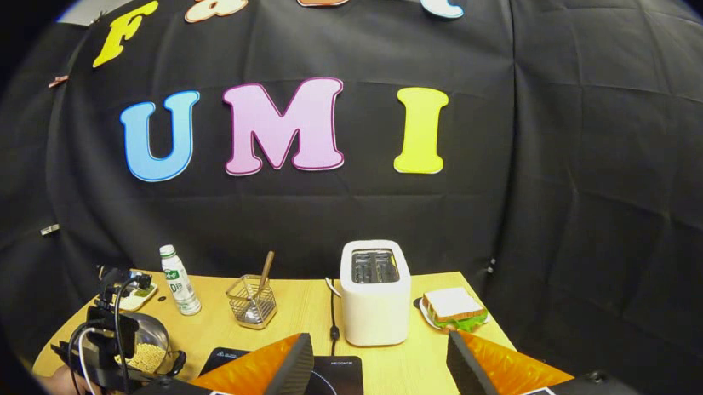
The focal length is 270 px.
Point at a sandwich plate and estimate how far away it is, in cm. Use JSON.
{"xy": [417, 304], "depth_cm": 61.5}
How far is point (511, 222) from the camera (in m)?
0.94
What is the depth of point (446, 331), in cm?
49.8
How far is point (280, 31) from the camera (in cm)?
64.0
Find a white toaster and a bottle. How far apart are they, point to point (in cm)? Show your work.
White toaster: at (375, 278), depth ≈ 46.3 cm
Bottle: at (179, 280), depth ≈ 49.6 cm
Difference in the image plane ≈ 46.6 cm
Depth difference = 49.6 − 46.3 = 3.3 cm
Straight-line distance = √(difference in the image plane² + depth difference²) = √(46.6² + 3.3²) = 46.7 cm
